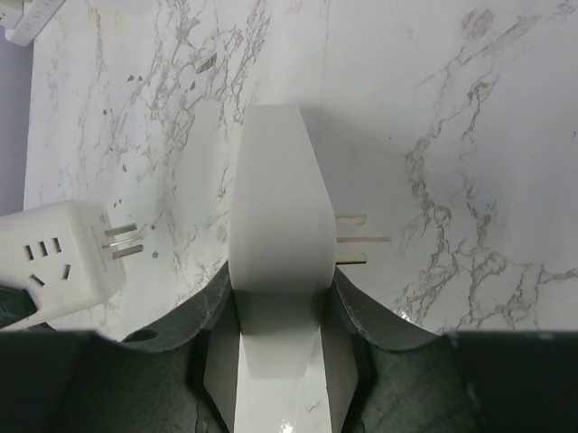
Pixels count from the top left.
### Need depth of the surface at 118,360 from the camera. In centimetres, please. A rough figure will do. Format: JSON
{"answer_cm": 4}

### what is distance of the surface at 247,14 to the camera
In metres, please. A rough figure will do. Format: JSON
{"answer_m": 0.25}

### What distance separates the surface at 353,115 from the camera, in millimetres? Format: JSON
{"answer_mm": 192}

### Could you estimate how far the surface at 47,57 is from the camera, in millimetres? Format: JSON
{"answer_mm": 526}

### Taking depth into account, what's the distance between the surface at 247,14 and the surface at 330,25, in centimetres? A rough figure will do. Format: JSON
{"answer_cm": 8}

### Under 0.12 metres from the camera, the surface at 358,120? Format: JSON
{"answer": false}

